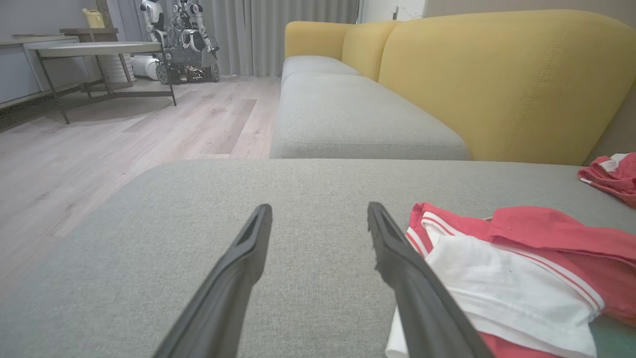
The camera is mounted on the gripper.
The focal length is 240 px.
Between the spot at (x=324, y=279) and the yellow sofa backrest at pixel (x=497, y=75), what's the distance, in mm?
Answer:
Close to 751 millimetres.
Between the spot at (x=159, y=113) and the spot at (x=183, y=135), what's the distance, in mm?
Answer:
Close to 554 millimetres.
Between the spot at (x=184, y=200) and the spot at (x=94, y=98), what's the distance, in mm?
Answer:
Close to 2431 millimetres.
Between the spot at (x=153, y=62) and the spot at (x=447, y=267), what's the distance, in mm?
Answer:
Close to 3542 millimetres.
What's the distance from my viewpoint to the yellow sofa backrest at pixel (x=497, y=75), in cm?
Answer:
I'd estimate 64.2 centimetres.
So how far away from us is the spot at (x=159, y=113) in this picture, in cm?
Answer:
Roughly 179.1 centimetres.
